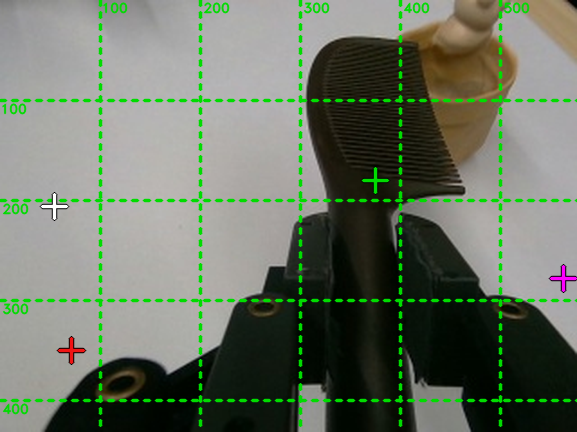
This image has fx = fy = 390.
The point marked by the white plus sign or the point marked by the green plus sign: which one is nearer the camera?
The point marked by the green plus sign.

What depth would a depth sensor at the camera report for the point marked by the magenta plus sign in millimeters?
236 mm.

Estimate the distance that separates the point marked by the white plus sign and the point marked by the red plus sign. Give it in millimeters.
93 mm.

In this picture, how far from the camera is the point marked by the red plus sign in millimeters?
219 mm.

